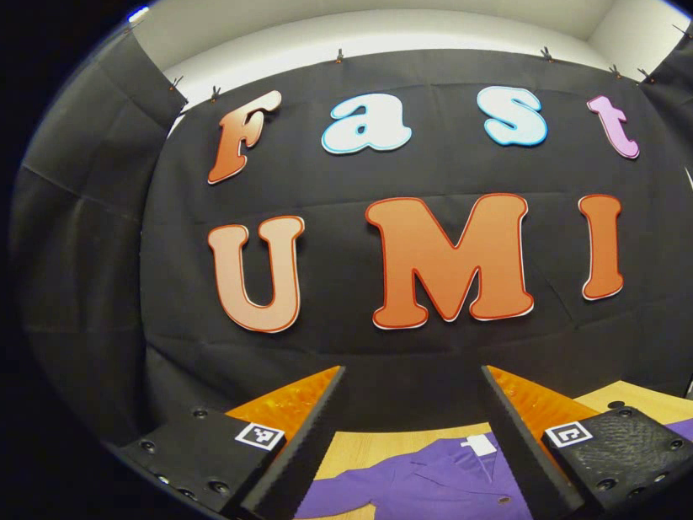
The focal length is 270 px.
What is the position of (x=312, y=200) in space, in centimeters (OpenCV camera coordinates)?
(-8.4, -15.9, 62.3)

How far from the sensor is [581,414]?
0.056 metres

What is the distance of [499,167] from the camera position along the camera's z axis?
501 millimetres

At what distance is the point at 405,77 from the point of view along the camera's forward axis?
1.896 feet

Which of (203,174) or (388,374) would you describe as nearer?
(388,374)

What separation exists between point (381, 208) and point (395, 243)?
0.300 feet

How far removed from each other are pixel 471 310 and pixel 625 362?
63.7 centimetres

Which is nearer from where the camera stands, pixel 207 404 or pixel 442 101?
pixel 442 101

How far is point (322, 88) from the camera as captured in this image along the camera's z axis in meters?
0.642

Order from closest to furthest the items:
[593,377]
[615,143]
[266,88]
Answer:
[615,143]
[593,377]
[266,88]

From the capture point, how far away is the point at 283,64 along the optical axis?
0.718 metres

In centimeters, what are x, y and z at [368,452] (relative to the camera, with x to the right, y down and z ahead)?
(1.6, 56.6, 52.9)

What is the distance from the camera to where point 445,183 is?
0.544 meters

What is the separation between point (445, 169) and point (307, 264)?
1.307 feet

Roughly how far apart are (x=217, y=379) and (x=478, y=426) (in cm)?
78.1

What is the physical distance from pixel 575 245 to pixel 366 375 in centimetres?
61.5

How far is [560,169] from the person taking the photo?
0.459 m

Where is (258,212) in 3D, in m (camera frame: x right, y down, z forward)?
(-0.229, -0.133, 0.658)

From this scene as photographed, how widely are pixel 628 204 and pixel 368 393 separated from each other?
0.919m

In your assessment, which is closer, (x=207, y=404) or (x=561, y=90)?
(x=561, y=90)

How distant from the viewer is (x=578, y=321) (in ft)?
1.485

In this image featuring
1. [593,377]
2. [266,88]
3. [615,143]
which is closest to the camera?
[615,143]

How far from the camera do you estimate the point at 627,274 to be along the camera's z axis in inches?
16.18
